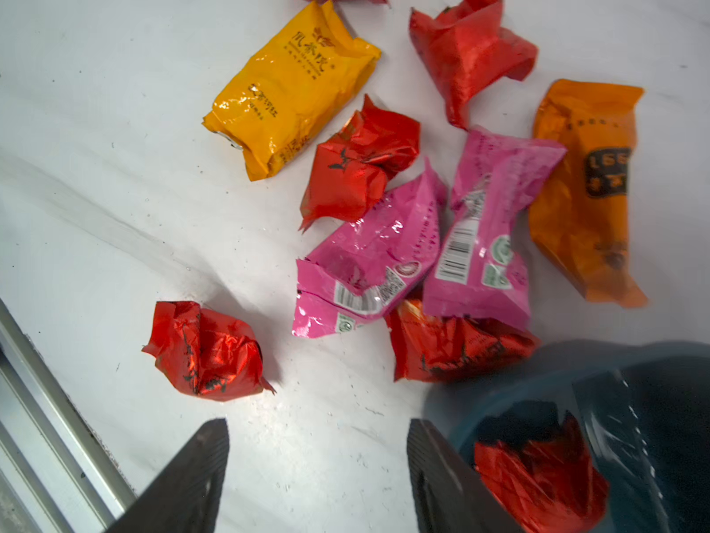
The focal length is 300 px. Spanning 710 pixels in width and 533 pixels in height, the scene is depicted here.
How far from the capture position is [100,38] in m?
0.200

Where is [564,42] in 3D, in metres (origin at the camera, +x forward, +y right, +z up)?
(0.228, 0.145, 0.146)

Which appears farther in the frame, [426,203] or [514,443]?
[514,443]

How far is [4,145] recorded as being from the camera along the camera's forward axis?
0.191 m

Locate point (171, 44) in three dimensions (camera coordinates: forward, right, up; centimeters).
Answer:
(20.5, -13.5, 15.2)

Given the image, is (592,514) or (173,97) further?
(173,97)

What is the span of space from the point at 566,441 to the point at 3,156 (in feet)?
1.379

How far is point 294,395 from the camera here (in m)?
0.203

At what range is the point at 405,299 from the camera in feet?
0.634

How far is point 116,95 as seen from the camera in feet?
0.655

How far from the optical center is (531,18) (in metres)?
0.226

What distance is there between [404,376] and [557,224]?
0.129m

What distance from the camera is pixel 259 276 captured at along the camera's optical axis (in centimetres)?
20.4

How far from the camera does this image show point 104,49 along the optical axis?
0.200 m

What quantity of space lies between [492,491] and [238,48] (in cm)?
31.5

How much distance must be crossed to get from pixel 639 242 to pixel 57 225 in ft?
1.340

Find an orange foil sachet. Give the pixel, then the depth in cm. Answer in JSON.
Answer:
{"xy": [585, 184], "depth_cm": 19.1}
